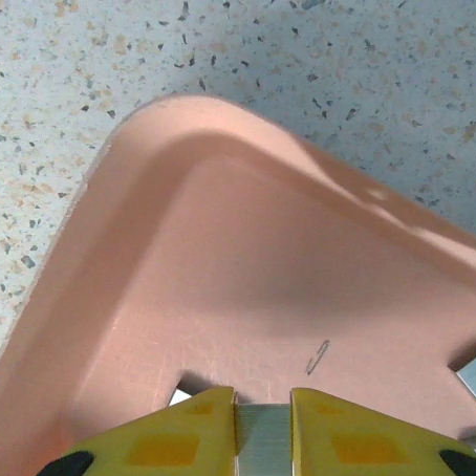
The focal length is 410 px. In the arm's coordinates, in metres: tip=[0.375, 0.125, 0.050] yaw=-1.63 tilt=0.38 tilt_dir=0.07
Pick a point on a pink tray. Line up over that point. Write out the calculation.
Pink tray: pixel (221, 249)
Going straight down, the gripper lands at: (263, 408)
Gap right in the image ≈ -0.014 m
Gap up in the image ≈ 0.034 m
Image right, in the arm's axes = (cos(yaw), sin(yaw)) = (cos(-1.63), sin(-1.63)) = (-0.059, -0.998)
Image up, in the arm's axes = (-sin(yaw), cos(yaw)) = (0.998, -0.059)
Move = gap right × image right + gap up × image up = -0.014 × (-0.059, -0.998) + 0.034 × (0.998, -0.059) = (0.035, 0.012) m
Target = tip + move = (0.375, 0.125) + (0.035, 0.012) = (0.410, 0.137) m
Distance to move = √(0.035² + 0.012²) = 0.037 m
Already lined up (within 0.02 m)? 0.037 ≥ 0.02, so no
